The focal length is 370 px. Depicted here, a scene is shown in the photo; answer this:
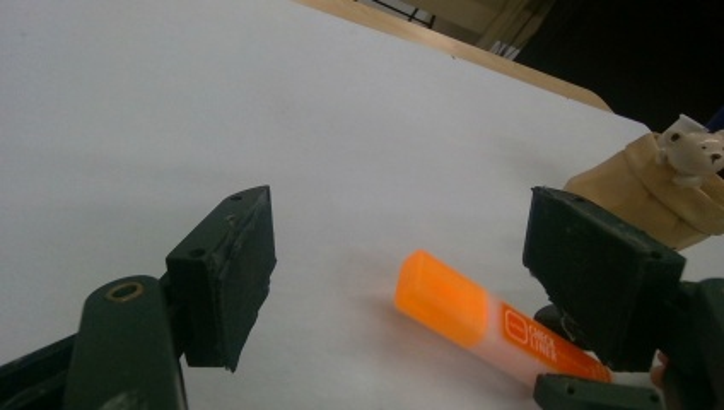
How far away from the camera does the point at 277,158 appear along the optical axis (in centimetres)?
19.6

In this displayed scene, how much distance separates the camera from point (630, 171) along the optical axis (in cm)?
24.6

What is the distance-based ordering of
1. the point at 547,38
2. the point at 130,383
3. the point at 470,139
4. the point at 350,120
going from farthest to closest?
the point at 547,38 > the point at 470,139 > the point at 350,120 > the point at 130,383

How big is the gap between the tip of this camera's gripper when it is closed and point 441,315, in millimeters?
54

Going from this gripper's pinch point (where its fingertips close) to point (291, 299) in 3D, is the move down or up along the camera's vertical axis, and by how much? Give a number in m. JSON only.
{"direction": "down", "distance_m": 0.037}

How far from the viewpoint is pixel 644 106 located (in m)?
1.14

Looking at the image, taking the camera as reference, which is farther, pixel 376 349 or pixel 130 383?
pixel 376 349

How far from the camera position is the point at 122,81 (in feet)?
0.60

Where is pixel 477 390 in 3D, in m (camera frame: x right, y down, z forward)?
(0.051, 0.082, 0.163)

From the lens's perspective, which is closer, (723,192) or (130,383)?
(130,383)

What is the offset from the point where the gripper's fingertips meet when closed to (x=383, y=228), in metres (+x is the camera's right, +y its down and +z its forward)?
(0.001, 0.010, 0.087)

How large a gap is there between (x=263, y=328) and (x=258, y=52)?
0.613 feet

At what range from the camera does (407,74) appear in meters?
0.32

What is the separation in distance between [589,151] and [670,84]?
0.98 meters

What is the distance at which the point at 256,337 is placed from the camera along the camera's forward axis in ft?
0.45

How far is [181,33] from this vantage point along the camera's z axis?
0.736 feet

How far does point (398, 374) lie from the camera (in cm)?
15.1

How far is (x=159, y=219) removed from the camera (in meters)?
0.15

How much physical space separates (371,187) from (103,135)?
13.1cm

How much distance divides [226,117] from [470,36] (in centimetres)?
184.6

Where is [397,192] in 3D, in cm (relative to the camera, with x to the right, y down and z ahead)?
(2.1, -0.8, 22.2)

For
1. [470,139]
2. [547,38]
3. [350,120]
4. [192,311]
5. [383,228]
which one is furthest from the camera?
[547,38]

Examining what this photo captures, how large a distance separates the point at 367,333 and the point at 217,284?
4.07 inches

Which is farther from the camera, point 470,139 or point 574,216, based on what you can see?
point 470,139

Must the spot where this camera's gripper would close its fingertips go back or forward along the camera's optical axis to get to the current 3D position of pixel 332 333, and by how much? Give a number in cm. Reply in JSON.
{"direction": "forward", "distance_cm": 3.8}

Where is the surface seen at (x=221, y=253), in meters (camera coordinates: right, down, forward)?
(-0.026, 0.009, 0.068)
